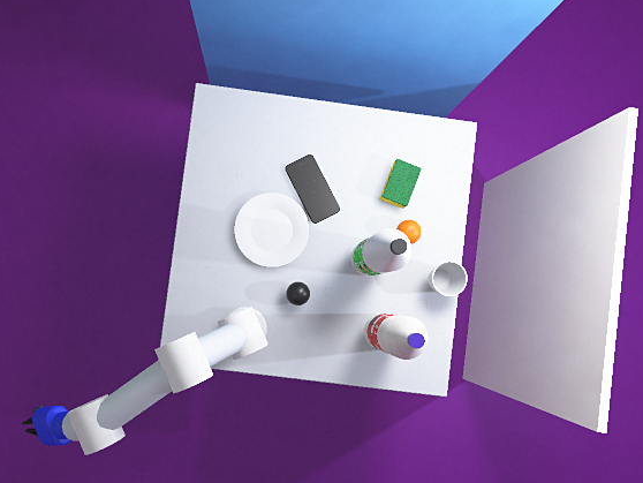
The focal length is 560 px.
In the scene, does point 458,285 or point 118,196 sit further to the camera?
point 118,196

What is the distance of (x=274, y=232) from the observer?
1.36 m

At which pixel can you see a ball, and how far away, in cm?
[297,293], 129.6 cm

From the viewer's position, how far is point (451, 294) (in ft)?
4.33

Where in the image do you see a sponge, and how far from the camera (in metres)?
[400,183], 1.369 metres

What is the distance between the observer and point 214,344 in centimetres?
104.0

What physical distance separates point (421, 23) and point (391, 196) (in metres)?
0.38

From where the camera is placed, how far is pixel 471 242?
80.60 inches

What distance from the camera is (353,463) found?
192.1 centimetres

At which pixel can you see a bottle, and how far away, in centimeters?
(381, 253), 111.4 centimeters

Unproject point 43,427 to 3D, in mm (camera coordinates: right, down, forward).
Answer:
(-565, 377, 1086)

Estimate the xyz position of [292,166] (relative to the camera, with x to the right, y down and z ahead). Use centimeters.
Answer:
(-7.2, -18.1, 137.5)

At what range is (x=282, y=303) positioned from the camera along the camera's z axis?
4.418 ft

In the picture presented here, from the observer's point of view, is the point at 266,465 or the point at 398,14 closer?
the point at 398,14

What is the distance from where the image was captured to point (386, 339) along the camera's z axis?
112.6 centimetres

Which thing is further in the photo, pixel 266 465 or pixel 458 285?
pixel 266 465

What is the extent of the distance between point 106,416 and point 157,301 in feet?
3.07

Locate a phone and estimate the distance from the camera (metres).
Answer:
(312, 188), 1.375 metres

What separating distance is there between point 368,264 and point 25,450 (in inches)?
55.97

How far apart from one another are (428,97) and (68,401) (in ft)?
4.98

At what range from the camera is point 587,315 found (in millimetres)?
1311
